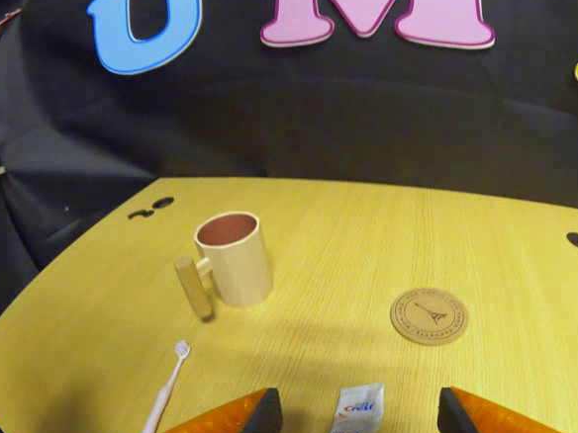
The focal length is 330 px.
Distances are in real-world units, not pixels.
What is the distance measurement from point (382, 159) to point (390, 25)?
0.29 m

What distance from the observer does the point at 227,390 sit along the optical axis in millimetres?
266

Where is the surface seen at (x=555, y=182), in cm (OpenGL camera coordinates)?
(50.9, 9.9, -46.0)

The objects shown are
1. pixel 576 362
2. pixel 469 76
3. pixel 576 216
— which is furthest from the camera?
pixel 576 216

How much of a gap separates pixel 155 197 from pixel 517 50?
0.80 m

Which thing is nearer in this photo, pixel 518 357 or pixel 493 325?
pixel 518 357

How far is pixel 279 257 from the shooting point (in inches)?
18.29

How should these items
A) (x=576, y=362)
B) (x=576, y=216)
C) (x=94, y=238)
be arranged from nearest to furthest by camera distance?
(x=576, y=362) → (x=576, y=216) → (x=94, y=238)

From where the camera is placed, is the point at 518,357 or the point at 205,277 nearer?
the point at 518,357

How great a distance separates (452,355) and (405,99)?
0.44 metres

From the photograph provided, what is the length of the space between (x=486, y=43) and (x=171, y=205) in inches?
27.11

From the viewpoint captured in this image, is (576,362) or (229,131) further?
(229,131)

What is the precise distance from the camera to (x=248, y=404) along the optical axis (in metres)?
0.12

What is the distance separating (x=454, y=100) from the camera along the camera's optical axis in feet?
1.44

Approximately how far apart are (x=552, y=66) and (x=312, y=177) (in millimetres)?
525

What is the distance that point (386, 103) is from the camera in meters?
0.49

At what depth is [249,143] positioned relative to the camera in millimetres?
645

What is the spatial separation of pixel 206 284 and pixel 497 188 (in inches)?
22.07

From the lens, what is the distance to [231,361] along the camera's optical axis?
0.986ft

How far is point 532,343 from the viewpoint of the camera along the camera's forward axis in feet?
0.80

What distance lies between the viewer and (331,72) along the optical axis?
18.67 inches

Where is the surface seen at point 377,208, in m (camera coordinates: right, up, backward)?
(0.161, 0.019, -0.566)

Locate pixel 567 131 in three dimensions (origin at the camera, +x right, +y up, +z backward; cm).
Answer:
(46.8, 19.6, -38.2)
